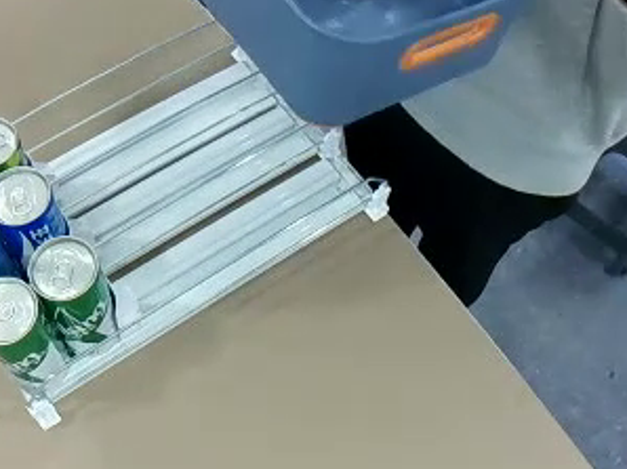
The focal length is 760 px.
<question>How wide does the hand have to open to take the green can at <68, 278>?
a. 9.3 cm b. 4.9 cm</question>
<answer>b.</answer>
